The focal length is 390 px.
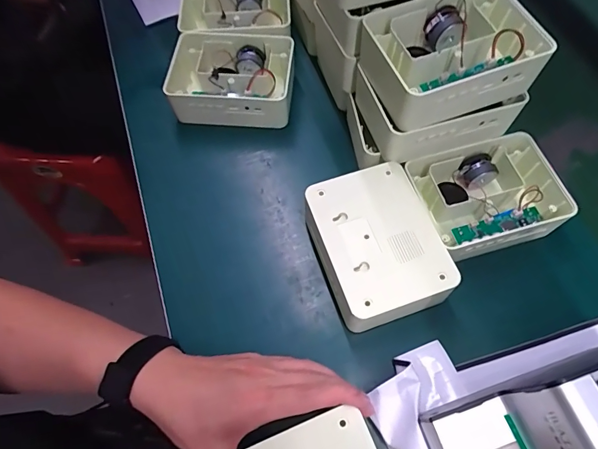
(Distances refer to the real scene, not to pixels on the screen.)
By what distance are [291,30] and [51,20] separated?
0.320m

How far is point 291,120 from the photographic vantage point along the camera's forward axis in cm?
49.1

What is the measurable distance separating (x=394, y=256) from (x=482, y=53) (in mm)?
207

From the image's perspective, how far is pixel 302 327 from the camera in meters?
0.379

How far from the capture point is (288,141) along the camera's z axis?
485mm

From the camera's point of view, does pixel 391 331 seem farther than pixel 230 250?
No

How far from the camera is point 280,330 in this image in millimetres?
379

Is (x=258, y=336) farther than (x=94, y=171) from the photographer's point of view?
No

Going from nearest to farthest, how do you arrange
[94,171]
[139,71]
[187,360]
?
[187,360], [139,71], [94,171]

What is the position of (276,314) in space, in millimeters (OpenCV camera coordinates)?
(-22, 89, 387)

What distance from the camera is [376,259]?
1.138ft

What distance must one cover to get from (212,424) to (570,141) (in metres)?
0.495

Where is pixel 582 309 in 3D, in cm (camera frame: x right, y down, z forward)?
(27.1, 8.1, 36.5)

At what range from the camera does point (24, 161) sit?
2.712 feet

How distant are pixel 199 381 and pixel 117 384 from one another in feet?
0.204

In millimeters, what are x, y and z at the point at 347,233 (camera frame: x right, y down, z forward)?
(45, 8, 362)

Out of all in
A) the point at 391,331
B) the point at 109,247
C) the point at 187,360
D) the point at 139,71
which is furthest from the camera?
the point at 109,247

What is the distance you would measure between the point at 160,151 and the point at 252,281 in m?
0.220

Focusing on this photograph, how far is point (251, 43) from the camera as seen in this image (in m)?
0.492

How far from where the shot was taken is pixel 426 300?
335mm

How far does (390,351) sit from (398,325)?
2.6 centimetres

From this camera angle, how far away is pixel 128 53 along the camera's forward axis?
660 millimetres

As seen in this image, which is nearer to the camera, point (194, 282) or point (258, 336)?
point (258, 336)
